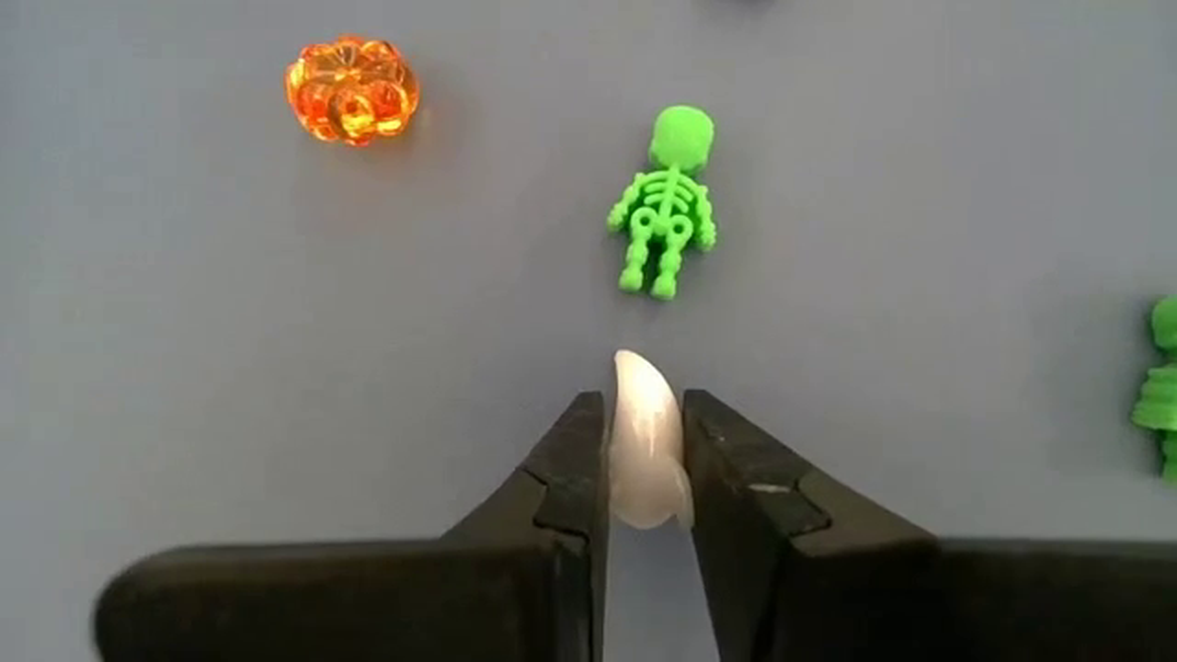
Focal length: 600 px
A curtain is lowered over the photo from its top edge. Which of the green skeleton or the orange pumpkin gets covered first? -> the orange pumpkin
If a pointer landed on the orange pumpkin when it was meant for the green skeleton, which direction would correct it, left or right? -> right
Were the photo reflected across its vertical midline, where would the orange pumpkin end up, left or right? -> right
